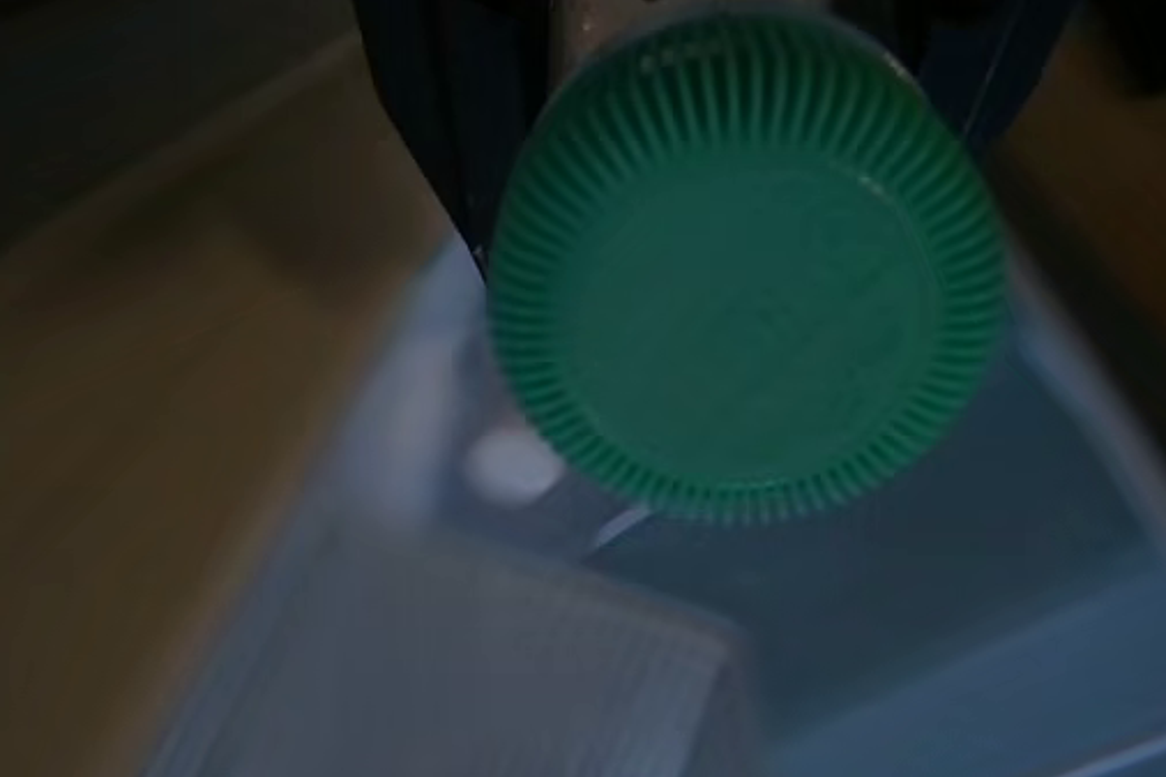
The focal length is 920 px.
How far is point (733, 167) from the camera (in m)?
0.060
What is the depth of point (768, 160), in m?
0.060
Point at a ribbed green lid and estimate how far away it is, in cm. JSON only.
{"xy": [745, 307], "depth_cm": 6.5}
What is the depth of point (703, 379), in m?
0.068
